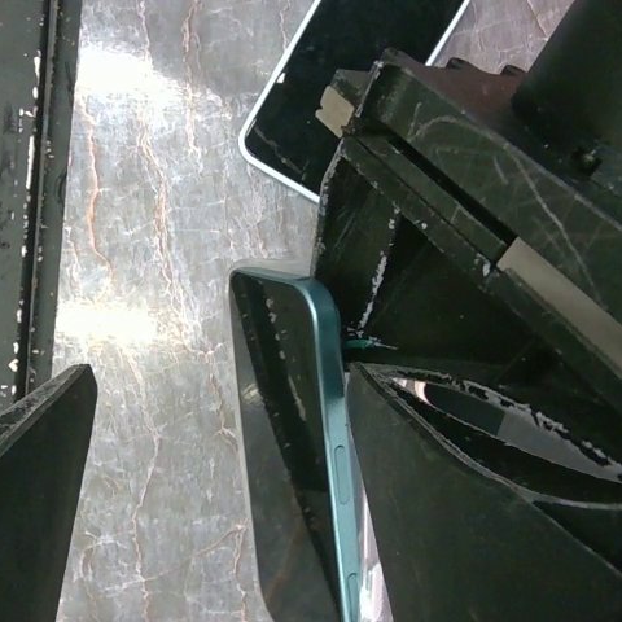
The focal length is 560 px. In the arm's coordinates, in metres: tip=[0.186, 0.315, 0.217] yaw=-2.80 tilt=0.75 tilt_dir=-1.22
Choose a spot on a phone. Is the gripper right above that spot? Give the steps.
Phone: at (350, 29)
Where the gripper would land: (226, 297)
Offset right in the picture ≈ 0.071 m
Offset up in the picture ≈ 0.155 m
Picture right, in the arm's axes = (cos(yaw), sin(yaw)) = (cos(-2.80), sin(-2.80)) = (-0.942, -0.335)
Picture up, in the arm's axes = (-sin(yaw), cos(yaw)) = (0.335, -0.942)
Move = offset right · picture right + offset up · picture up = 0.071 · (-0.942, -0.335) + 0.155 · (0.335, -0.942) = (-0.015, -0.170) m
Target = tip + move = (0.186, 0.315) + (-0.015, -0.170) = (0.171, 0.145) m
Distance to move = √((-0.015)² + (-0.170)²) = 0.171 m
Lined up (within 0.02 m)? 0.171 ≥ 0.02, so no
